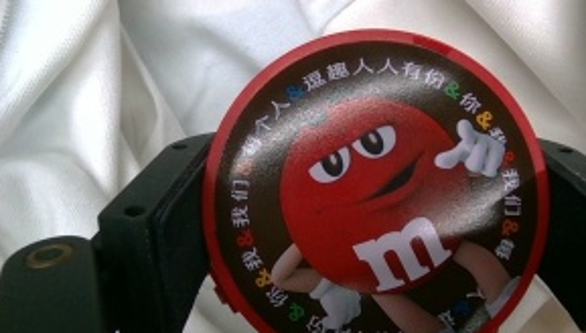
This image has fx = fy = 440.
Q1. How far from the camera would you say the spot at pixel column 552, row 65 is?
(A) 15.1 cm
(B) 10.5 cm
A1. (A)

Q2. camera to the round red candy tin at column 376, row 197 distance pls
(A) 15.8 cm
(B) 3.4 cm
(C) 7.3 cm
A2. (C)

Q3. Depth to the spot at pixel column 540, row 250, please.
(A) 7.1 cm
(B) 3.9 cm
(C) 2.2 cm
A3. (A)

